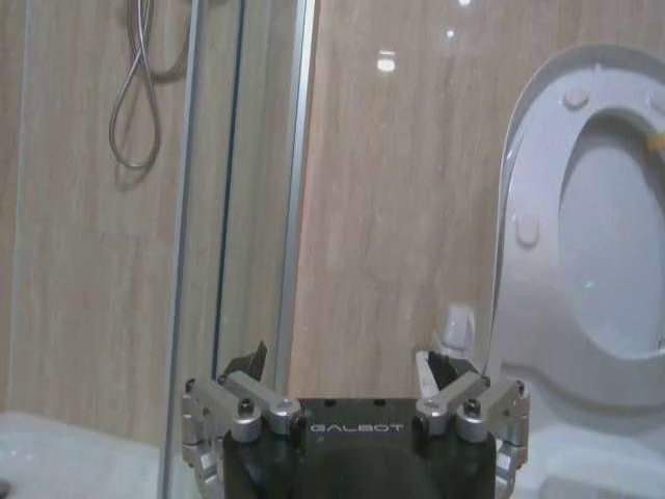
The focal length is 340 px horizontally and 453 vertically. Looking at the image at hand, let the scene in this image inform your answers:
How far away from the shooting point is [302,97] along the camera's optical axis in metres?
0.877

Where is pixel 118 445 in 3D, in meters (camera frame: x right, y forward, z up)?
(-0.570, 0.882, -0.373)

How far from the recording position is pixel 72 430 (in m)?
0.893

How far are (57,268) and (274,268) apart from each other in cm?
61.2

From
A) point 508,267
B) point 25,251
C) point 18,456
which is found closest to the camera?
point 508,267

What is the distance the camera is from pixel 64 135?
92.5 centimetres

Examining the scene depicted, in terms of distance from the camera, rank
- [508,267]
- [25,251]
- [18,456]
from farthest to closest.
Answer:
[25,251]
[18,456]
[508,267]

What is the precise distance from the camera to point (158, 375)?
0.888 meters

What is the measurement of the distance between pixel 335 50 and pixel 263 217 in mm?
400

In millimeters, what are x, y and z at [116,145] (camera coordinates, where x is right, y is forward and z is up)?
(-592, 907, 224)

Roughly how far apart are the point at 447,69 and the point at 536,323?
21.70 inches

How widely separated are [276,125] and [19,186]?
2.490ft

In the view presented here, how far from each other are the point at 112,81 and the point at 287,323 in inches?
26.88

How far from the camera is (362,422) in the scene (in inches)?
5.07

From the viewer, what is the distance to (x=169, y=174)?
2.922ft

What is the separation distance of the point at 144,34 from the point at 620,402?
3.876ft

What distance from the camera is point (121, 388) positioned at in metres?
0.899

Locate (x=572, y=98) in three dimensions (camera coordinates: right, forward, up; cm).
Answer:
(38.6, 54.9, 19.3)

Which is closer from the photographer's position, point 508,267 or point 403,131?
point 508,267

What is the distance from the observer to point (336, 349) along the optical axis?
0.894 m

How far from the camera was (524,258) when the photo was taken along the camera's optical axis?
0.502 m

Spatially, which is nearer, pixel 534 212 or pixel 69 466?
pixel 534 212

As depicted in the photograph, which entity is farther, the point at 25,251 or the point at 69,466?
the point at 25,251
